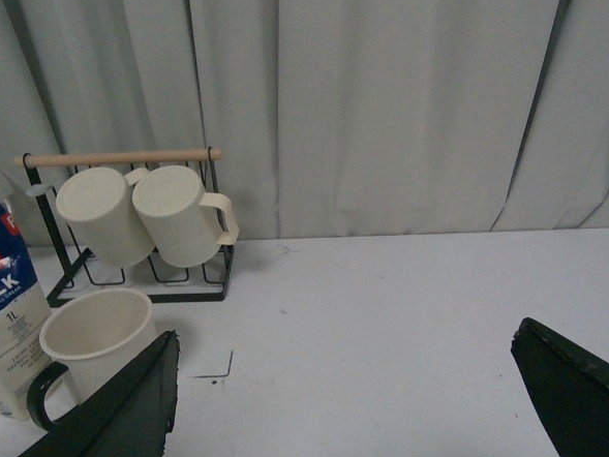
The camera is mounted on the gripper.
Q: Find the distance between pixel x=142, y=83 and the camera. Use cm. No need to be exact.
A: 49
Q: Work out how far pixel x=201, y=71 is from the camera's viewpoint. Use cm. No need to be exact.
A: 48
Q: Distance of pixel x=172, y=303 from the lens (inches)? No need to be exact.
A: 20
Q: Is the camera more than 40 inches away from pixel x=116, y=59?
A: no
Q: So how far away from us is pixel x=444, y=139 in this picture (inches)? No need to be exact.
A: 22
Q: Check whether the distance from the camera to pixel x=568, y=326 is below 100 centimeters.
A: yes
